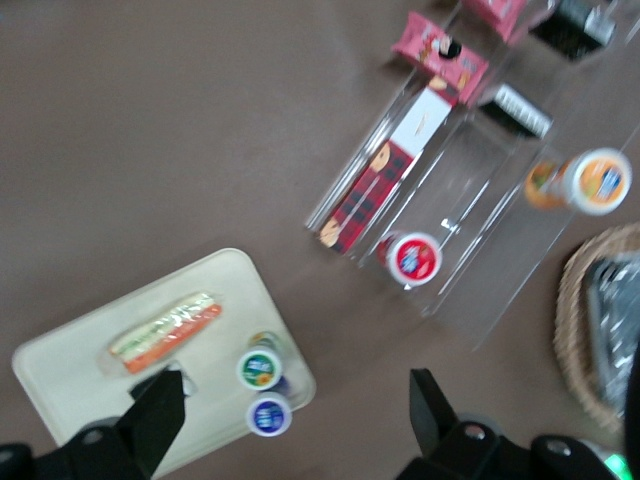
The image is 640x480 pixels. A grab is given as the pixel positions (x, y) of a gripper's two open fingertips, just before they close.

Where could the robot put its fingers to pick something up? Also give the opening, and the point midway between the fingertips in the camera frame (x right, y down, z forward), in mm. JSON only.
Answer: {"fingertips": [[393, 286], [423, 225]], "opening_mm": 76, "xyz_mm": [95, 18, 434]}

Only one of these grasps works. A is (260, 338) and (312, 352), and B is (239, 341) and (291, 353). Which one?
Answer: B

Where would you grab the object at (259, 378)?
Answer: [[234, 353], [289, 368]]

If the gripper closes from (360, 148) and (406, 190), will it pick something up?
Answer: Yes

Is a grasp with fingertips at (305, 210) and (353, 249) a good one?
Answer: No

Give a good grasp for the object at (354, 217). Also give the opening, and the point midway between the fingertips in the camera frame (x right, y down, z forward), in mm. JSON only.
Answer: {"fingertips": [[362, 153], [405, 184]], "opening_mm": 66, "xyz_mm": [75, -90, 484]}

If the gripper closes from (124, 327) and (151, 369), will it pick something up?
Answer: Yes

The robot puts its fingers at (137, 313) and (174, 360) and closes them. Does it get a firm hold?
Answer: Yes

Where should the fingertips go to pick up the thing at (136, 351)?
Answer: [[140, 315], [171, 359]]

